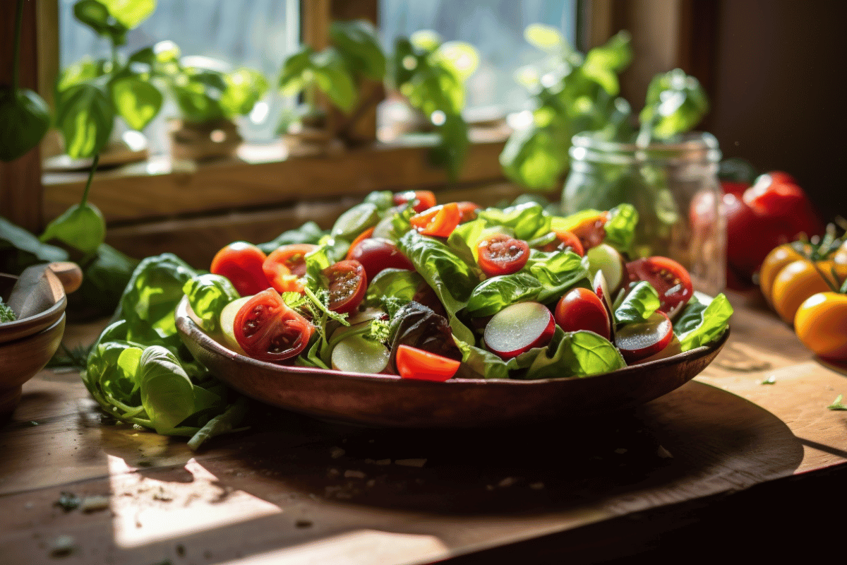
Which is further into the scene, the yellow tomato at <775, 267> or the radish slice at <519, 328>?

yellow tomato

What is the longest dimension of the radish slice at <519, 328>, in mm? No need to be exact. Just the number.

36

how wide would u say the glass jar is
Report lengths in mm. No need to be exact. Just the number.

99

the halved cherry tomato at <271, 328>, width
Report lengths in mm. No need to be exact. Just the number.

38

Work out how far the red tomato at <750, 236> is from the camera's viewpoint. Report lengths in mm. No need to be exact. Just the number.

924

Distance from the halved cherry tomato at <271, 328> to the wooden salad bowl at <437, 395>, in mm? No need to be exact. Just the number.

99

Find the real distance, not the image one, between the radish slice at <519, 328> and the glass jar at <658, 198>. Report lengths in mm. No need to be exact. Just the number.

278

